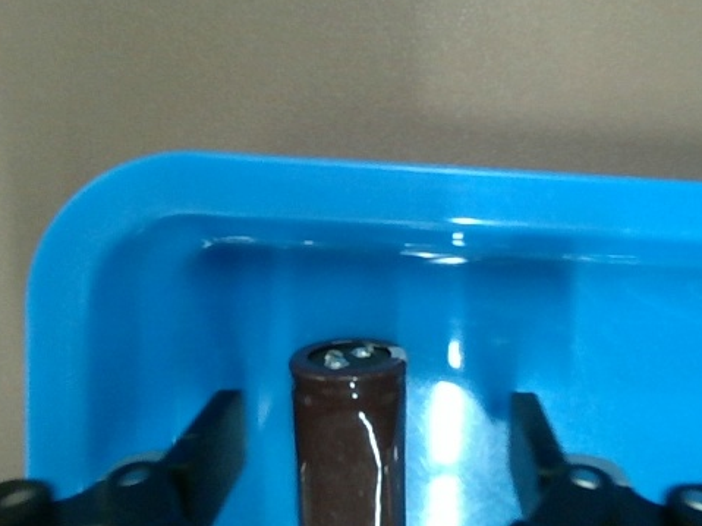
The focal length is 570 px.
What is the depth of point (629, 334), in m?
0.162
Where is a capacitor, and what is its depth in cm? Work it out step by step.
Position in the image: (349, 452)
Edge pixels: (296, 453), (403, 453)
Size in the image = 403 - 296 = 107 px
True size ≈ 2.7 cm
Distance from the camera = focal length · true size / size in the image = 570 · 2.7 / 107 = 14.4 cm
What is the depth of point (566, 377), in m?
0.162
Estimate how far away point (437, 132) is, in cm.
15.5
